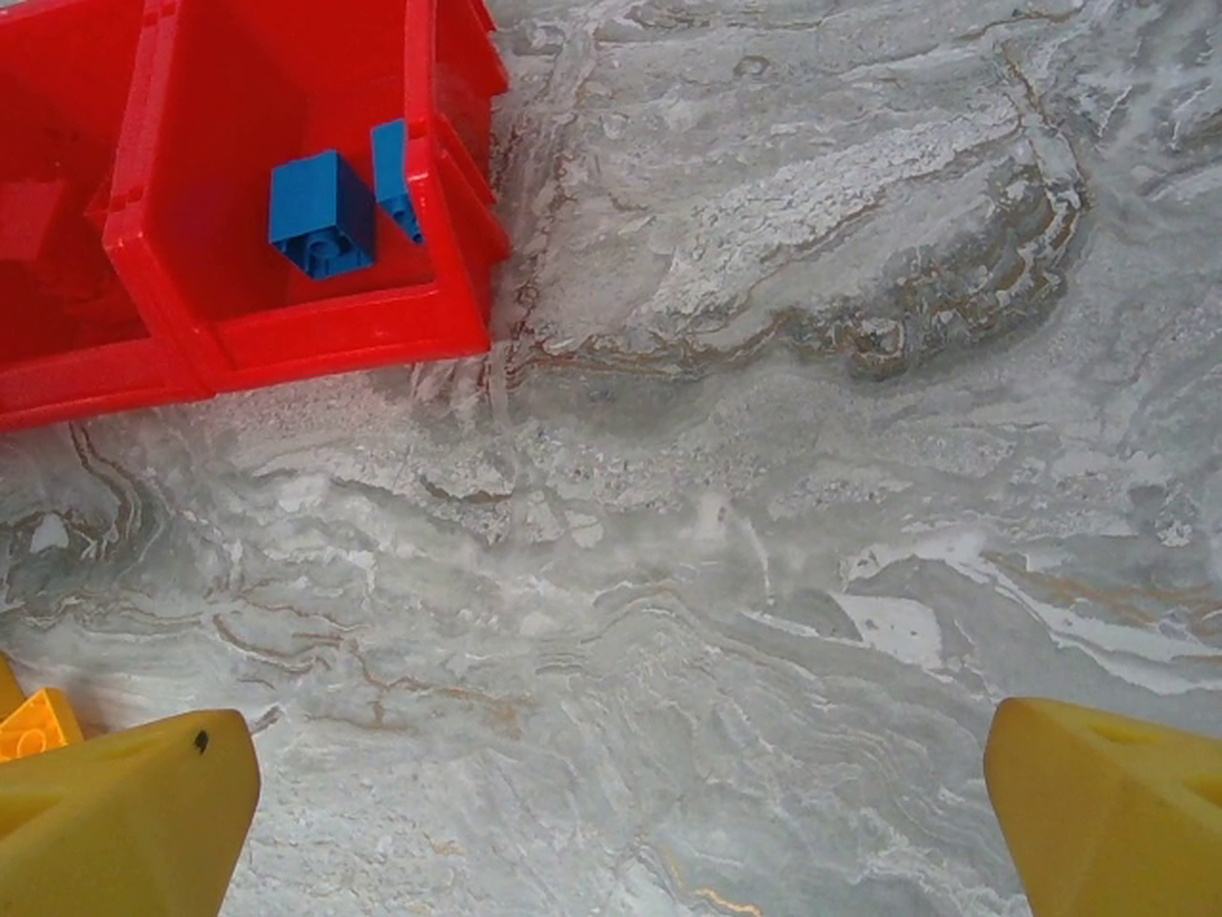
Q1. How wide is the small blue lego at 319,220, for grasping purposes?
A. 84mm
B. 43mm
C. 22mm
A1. B

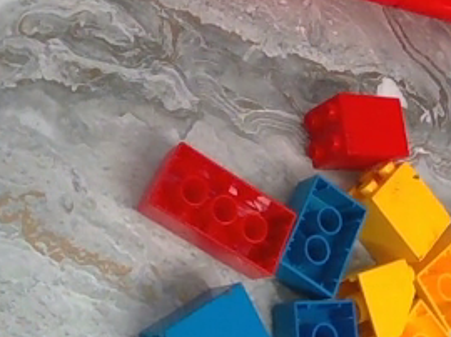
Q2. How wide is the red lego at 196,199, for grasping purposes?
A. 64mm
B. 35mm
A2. B

